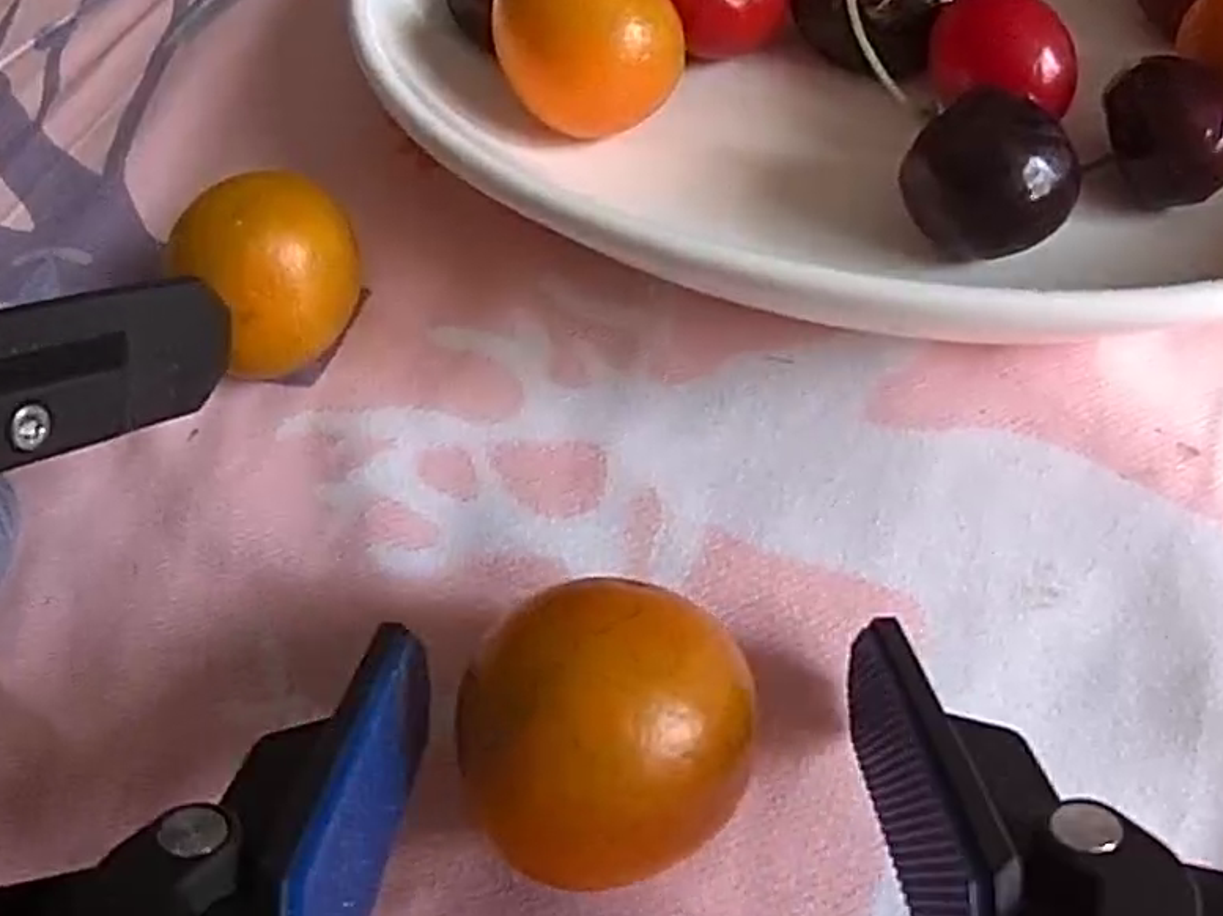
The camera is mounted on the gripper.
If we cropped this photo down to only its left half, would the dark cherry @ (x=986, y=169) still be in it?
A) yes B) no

B

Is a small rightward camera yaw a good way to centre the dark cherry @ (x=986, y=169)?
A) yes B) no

A

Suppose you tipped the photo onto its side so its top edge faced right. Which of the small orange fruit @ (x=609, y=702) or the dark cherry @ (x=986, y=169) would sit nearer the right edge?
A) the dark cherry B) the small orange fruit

A

